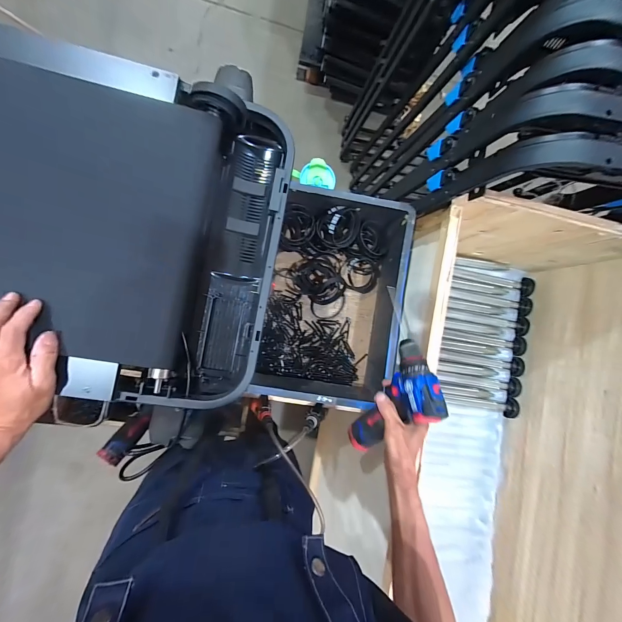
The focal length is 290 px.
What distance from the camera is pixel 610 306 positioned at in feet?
2.634

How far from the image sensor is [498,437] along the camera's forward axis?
1.024 meters

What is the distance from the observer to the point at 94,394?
41.5 centimetres

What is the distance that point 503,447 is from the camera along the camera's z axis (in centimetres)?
103.4

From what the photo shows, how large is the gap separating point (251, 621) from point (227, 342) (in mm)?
337

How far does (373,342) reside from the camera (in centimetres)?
80.3

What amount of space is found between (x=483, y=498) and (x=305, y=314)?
0.905 metres

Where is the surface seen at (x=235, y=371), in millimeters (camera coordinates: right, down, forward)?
(-127, 102, 489)

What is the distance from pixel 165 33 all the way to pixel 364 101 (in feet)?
3.385

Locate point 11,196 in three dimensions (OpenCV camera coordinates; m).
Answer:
(-1.184, -0.450, 1.150)

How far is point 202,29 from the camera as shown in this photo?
133.2 cm

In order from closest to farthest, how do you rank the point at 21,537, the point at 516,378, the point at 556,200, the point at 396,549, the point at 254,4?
1. the point at 396,549
2. the point at 556,200
3. the point at 516,378
4. the point at 21,537
5. the point at 254,4

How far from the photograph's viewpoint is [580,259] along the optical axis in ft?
2.893

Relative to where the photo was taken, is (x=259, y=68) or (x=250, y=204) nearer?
(x=250, y=204)

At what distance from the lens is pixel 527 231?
77.1 cm

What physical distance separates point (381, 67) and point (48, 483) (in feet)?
6.473

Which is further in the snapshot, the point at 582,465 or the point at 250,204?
the point at 582,465

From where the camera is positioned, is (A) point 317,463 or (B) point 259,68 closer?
(A) point 317,463

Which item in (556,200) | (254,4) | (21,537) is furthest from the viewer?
(254,4)

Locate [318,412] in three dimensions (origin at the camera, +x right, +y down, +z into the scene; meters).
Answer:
(0.018, 0.247, 0.709)

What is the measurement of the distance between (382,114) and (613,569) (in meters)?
1.448

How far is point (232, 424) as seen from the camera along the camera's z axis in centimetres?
75.9

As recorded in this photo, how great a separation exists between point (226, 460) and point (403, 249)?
62.4cm
